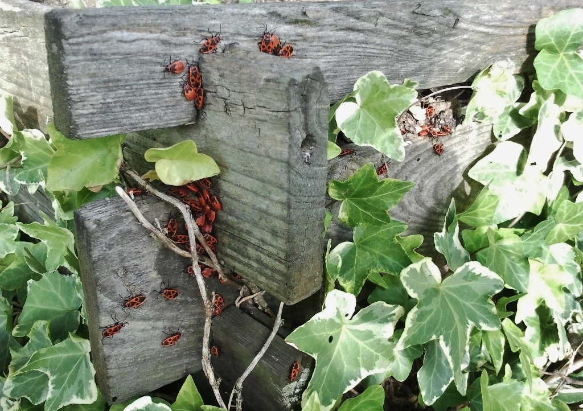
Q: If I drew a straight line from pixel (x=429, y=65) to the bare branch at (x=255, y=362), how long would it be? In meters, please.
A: Straight line: 0.179 m.
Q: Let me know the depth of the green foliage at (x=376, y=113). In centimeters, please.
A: Roughly 31.8 cm from the viewpoint.
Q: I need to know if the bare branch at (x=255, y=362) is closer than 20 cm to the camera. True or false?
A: false
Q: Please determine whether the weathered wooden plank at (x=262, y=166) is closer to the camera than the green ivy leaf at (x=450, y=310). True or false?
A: true
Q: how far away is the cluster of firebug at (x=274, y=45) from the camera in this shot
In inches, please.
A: Estimated at 11.4 in.
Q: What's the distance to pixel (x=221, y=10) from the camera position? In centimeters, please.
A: About 27.9 cm from the camera.
